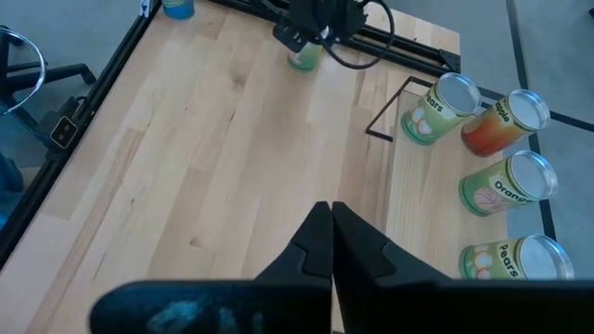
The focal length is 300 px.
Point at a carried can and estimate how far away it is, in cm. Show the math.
Location: (450, 102)
Endpoints: (425, 94), (456, 124)
Apparent size = sqrt((456 - 425)^2 + (124 - 94)^2) = 43 px
True size ≈ 6.0 cm
Depth = focal length * true size / apparent size = 300 * 6.0 / 43 = 41.9 cm
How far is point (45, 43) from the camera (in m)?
1.497
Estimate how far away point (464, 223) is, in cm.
45.1
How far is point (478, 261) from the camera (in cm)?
39.1
